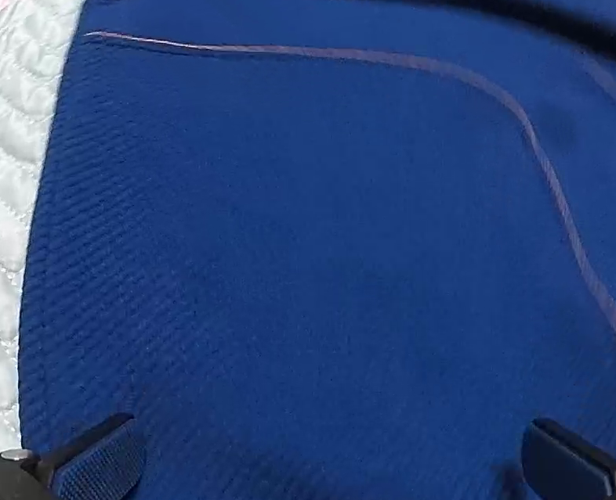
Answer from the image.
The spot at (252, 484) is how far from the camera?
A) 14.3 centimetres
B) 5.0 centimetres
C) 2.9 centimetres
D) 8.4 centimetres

A

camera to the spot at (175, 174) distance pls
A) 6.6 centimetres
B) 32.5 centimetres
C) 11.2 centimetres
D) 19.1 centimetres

D

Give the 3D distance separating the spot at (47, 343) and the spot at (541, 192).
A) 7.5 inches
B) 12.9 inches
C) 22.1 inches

A

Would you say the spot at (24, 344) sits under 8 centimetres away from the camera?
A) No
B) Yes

A

